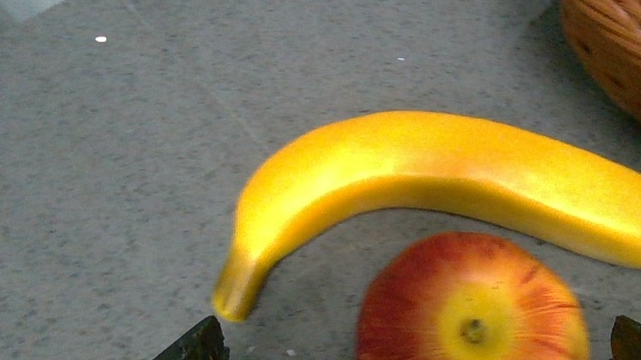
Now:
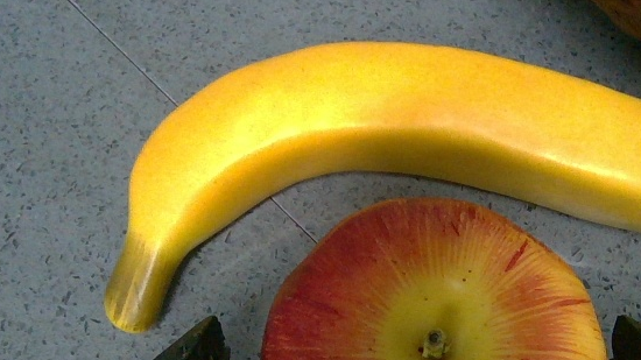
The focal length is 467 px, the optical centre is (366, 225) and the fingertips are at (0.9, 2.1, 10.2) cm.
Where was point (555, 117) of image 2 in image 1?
[560, 177]
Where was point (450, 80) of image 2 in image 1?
[483, 145]
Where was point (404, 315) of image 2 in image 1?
[455, 308]
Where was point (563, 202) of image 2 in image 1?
[565, 240]
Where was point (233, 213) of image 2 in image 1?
[309, 235]
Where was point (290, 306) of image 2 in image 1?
[380, 299]
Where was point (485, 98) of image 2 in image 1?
[509, 160]
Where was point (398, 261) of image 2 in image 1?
[451, 273]
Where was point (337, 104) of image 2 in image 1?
[399, 157]
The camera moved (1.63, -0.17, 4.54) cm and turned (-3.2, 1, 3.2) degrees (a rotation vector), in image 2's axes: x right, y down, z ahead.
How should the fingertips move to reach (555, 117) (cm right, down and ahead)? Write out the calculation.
Same point in image 1: (560, 177)
Lens distortion: small
Corrected for the turn = (560, 177) rotated by (3.2, -1, -3.2) degrees = (548, 140)
Disparity in y = 140 - 117 = 23 px
Pixels from centre = 140 - 225 = -85 px
Depth = (focal length * move down - pixels from centre * move ahead) / disparity = (467 * (-0.17) - (-85) * 4.54) / 23 = (-79.39 - (-385.9)) / 23 = 306.51 / 23 = 13.3 cm
Right of the camera = (x - centre x) * depth / focal length = (555 - 366) * 13.3 / 467 = 5.4 cm
Down from the camera = (y - centre y) * depth / focal length = (117 - 225) * 13.3 / 467 = -3.1 cm
Offset = (right, down, depth) - fingertips = (5.4, -3.1, 13.3) - (0.9, 2.1, 10.2) = (4.5, -5.2, 3.1) cm
Between the fingers? no
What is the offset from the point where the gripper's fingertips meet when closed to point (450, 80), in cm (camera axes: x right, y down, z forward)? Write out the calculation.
Same point in image 1: (483, 145)
Lens distortion: small
Corrected for the turn = (483, 145) rotated by (3.2, -1, -3.2) degrees = (470, 112)
Disparity in y = 112 - 80 = 32 px
Pixels from centre = 112 - 225 = -113 px
Depth = (focal length * move down - pixels from centre * move ahead) / disparity = (467 * (-0.17) - (-113) * 4.54) / 32 = (-79.39 - (-513.02)) / 32 = 433.63 / 32 = 13.6 cm
Right of the camera = (x - centre x) * depth / focal length = (450 - 366) * 13.6 / 467 = 2.4 cm
Down from the camera = (y - centre y) * depth / focal length = (80 - 225) * 13.6 / 467 = -4.2 cm
Offset = (right, down, depth) - fingertips = (2.4, -4.2, 13.6) - (0.9, 2.1, 10.2) = (1.5, -6.3, 3.4) cm
Between the fingers? no
